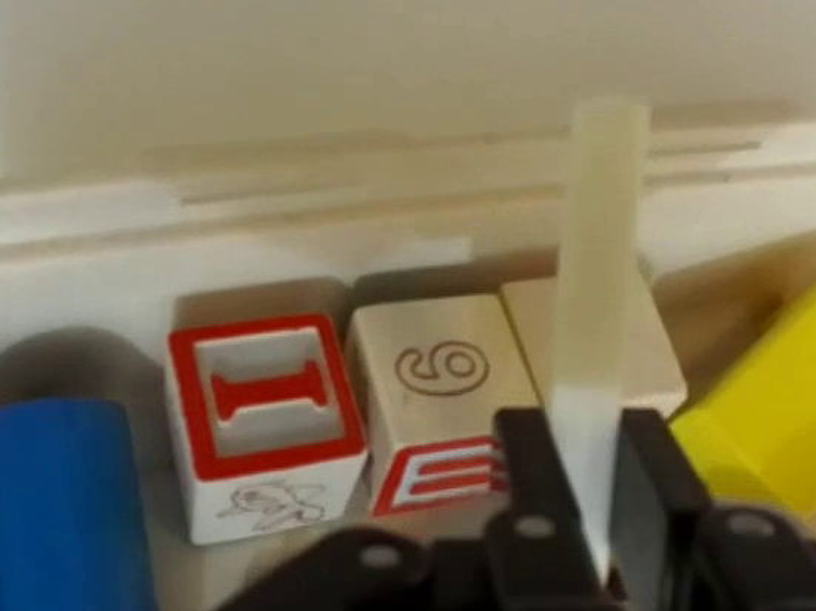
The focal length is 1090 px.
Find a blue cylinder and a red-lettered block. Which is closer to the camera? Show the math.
Blue cylinder: pixel (48, 466), depth ~ 18.5 cm
Red-lettered block: pixel (436, 360), depth ~ 22.8 cm
Compare the depths: 18.5 < 22.8
Closer to the camera: blue cylinder
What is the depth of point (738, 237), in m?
0.260
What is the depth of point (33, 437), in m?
0.186
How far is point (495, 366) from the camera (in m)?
0.230
